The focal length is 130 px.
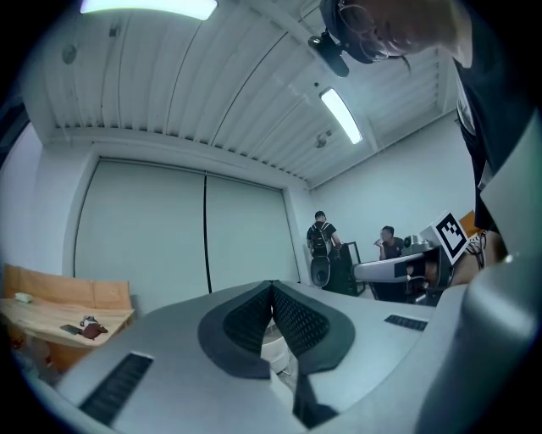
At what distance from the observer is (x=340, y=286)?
79.53 inches

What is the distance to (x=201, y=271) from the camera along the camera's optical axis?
143.7cm

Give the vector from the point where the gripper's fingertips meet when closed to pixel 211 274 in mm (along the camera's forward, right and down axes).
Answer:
(1393, -786, 691)

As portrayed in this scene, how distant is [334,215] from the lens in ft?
9.911

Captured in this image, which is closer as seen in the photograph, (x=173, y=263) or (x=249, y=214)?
(x=173, y=263)

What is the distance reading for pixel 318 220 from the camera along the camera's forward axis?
2.097 m

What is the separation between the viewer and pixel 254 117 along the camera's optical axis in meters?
1.537

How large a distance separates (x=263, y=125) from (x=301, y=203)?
1.867 metres

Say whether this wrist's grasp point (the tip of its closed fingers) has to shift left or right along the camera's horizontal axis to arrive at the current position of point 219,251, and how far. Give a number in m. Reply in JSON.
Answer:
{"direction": "left", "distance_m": 0.722}

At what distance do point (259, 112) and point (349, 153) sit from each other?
2.248m

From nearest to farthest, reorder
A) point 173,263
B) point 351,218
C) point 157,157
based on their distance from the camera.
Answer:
point 173,263 < point 157,157 < point 351,218

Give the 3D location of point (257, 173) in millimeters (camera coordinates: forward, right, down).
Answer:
(2363, -264, -845)

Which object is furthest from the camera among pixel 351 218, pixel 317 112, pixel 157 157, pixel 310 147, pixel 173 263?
pixel 351 218

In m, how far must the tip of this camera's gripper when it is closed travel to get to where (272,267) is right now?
2.184

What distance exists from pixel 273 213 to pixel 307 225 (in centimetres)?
85.5

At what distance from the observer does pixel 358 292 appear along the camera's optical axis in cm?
195.4

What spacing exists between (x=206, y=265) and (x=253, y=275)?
73.0 centimetres

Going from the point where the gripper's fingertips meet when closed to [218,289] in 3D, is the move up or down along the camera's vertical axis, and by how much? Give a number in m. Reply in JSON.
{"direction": "down", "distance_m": 0.896}

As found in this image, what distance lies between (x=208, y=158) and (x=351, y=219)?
314.8 cm

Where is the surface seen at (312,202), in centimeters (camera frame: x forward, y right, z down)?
(337.2, 114.8, -41.6)

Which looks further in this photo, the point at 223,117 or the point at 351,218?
the point at 351,218

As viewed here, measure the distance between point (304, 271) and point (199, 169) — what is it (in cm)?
269.2

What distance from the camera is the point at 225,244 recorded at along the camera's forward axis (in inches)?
70.02

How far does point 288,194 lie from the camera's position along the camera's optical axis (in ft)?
9.448

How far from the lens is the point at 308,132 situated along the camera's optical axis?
192.8 cm

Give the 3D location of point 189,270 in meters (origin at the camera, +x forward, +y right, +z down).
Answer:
(1.352, -1.004, 0.659)
